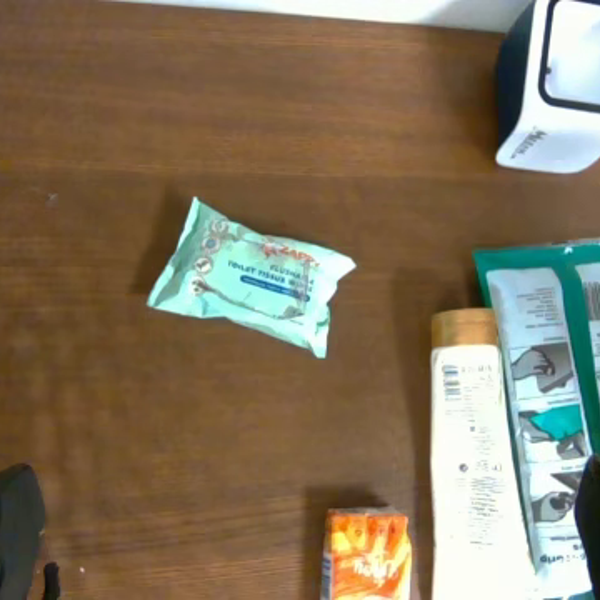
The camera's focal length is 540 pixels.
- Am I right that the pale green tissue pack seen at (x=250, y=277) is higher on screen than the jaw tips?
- Yes
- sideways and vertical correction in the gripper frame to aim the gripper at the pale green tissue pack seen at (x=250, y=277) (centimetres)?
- Left: 4.3 centimeters; down: 7.5 centimeters
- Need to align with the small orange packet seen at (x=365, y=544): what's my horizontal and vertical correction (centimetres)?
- Right: 3.4 centimeters; down: 23.1 centimeters
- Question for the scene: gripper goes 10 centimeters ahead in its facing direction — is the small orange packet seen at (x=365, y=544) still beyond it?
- Yes
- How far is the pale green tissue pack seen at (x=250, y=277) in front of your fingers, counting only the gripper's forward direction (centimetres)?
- Approx. 26.6 centimeters
